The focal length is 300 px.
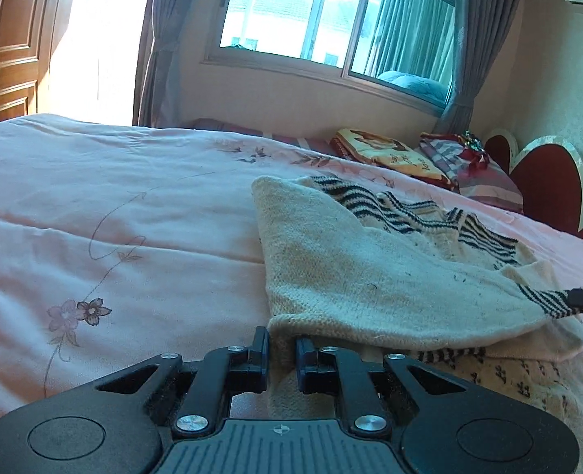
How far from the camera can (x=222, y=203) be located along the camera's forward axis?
0.28m

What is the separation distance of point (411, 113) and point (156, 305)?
2049 millimetres

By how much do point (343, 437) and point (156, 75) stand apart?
1.80m

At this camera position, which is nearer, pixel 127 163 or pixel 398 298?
pixel 398 298

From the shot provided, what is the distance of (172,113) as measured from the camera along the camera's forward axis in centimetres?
156.4

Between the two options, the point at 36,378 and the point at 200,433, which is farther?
the point at 36,378

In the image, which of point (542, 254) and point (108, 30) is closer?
point (542, 254)

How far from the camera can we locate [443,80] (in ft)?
6.56

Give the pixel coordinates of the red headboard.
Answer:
(542, 188)

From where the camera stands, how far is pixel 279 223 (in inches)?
8.08

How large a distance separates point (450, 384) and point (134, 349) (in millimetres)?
137

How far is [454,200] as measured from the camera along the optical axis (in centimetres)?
46.3

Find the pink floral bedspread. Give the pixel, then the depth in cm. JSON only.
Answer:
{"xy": [119, 233], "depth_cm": 20.0}

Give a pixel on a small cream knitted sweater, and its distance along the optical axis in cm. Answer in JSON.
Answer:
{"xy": [384, 274], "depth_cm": 18.8}

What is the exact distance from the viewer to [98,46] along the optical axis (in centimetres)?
190.1

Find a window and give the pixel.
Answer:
(323, 34)

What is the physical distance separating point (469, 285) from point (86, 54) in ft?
9.78

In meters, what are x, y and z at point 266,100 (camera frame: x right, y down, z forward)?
(-0.140, -0.809, 1.671)

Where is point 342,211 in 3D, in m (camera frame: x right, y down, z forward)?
(0.040, -0.021, 0.239)

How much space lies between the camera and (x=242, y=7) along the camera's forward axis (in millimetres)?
1463

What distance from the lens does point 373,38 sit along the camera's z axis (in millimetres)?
2093
